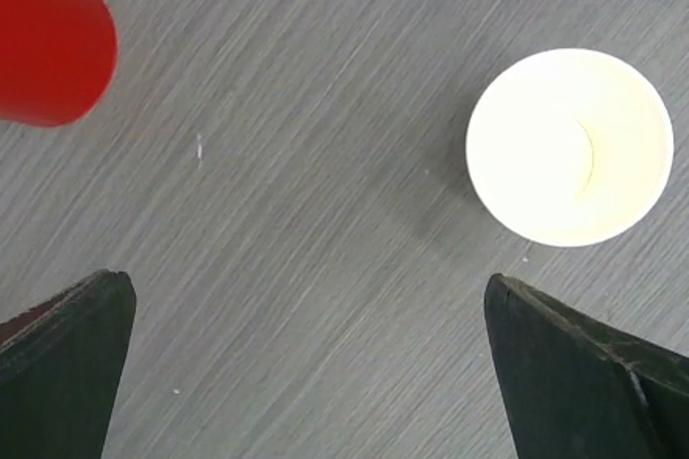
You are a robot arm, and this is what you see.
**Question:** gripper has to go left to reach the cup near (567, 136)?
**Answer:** no

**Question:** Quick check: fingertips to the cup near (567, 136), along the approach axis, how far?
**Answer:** 17.6 centimeters

